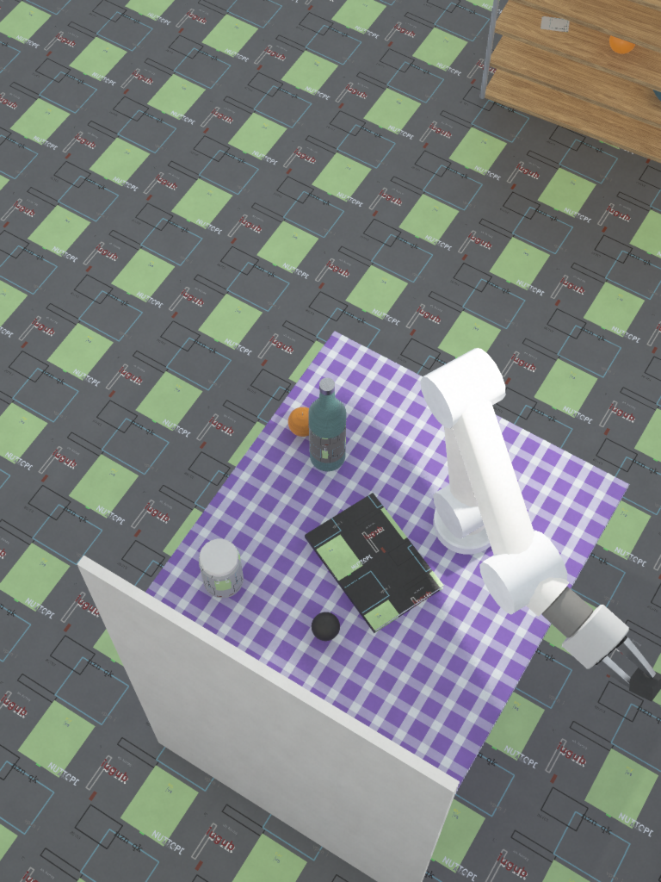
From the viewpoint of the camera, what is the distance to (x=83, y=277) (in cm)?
398.6

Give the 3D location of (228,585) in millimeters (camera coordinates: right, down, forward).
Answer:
(-200, 283, 2555)

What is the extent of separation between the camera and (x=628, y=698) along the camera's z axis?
337.3 cm

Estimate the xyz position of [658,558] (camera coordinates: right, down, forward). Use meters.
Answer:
(0.897, 0.321, 3.554)

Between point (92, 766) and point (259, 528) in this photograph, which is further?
point (92, 766)

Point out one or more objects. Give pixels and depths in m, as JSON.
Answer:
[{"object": "book", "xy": [373, 562], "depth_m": 2.632}, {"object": "block", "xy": [645, 685], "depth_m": 2.212}]

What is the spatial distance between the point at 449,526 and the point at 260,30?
2.482 m

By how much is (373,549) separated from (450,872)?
39.64 inches

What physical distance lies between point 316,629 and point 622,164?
228.8 cm

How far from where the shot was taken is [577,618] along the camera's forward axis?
223.0 cm

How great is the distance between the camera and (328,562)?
263.2 cm

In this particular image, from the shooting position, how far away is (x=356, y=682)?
99.76 inches

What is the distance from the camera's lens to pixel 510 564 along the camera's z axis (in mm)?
2234

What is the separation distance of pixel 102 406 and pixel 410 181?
4.046 ft

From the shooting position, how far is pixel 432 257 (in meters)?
4.019

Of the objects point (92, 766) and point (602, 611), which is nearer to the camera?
point (602, 611)

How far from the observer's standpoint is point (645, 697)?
7.315 ft

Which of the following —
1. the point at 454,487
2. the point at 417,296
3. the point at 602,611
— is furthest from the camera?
the point at 417,296
